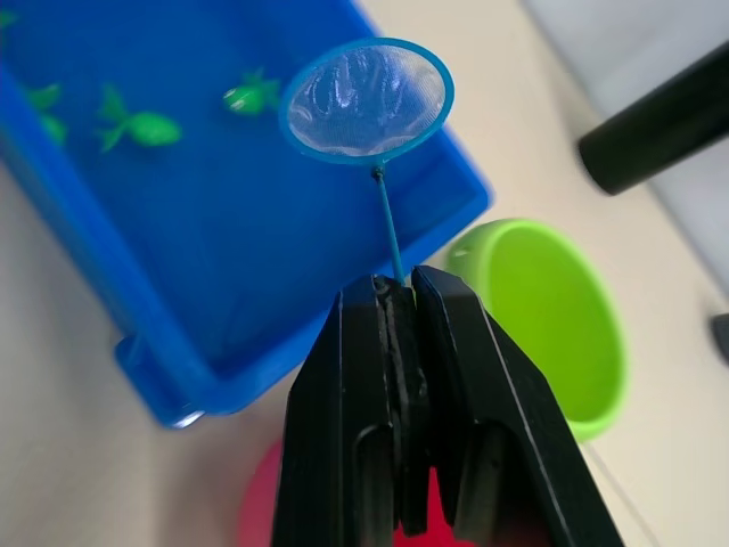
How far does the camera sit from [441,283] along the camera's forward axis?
0.08m

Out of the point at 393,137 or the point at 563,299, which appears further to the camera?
the point at 563,299

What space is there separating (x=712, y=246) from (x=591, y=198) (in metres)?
0.22

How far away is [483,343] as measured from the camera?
65mm

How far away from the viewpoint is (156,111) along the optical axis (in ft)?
0.75

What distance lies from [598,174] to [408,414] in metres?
0.51

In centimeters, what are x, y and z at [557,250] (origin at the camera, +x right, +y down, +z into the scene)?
(10.7, -1.1, 24.8)

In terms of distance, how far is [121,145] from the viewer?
0.21m

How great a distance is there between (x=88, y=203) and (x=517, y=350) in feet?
0.48

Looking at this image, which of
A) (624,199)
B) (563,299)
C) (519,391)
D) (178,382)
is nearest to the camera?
(519,391)

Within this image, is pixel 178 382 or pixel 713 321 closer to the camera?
pixel 178 382

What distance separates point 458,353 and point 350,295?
0.02 meters

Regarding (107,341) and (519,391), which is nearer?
(519,391)

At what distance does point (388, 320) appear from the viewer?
7.4 cm

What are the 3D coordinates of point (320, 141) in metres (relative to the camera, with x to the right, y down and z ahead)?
(-0.019, -0.055, 0.193)

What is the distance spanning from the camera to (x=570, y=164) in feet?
1.52

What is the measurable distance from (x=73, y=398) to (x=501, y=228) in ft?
0.67

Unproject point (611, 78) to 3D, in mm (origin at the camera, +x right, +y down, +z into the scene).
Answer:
(303, -235, 545)

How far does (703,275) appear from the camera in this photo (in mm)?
546

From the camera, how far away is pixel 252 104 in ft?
0.84

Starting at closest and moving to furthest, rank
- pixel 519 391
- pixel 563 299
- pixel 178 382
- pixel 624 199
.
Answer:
pixel 519 391 → pixel 178 382 → pixel 563 299 → pixel 624 199

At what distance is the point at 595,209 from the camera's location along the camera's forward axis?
1.499ft

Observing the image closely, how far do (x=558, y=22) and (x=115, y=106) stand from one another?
0.53 metres
